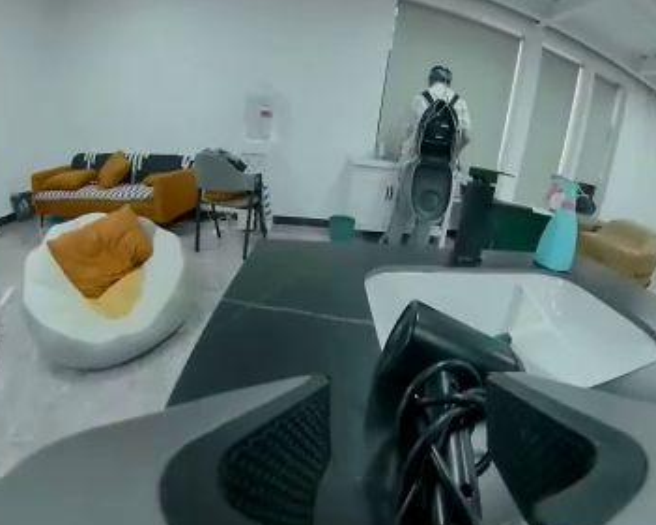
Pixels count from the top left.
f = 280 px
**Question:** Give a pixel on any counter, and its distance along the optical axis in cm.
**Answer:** (264, 303), 35 cm

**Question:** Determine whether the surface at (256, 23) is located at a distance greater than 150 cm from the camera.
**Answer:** Yep.

